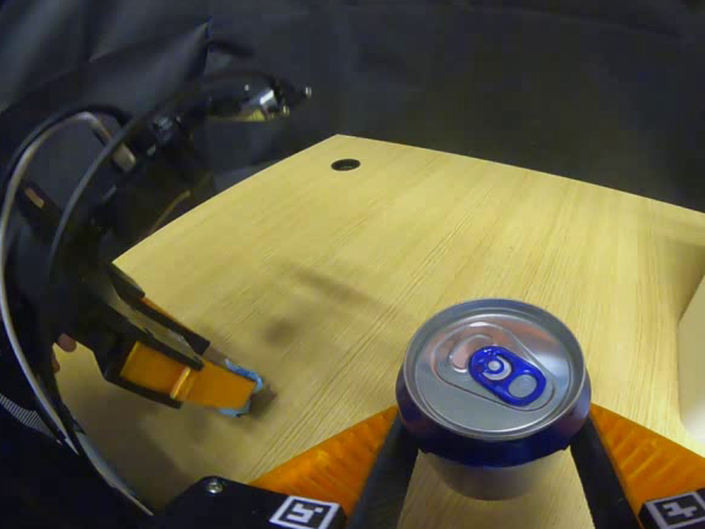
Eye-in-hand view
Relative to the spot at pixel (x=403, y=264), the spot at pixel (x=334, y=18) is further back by 4.7 in.
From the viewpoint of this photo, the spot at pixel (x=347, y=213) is 17.9 in away.
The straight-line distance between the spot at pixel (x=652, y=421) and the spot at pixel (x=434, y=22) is 23.8 in.
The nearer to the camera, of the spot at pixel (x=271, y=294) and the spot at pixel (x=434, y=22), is the spot at pixel (x=271, y=294).
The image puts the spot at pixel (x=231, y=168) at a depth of 27.8 in.
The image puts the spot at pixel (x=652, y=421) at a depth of 7.4 in.
